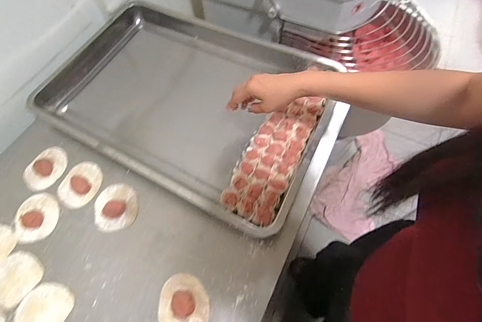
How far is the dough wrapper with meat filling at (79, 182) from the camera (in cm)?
56.0
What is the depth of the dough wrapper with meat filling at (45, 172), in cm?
58.4
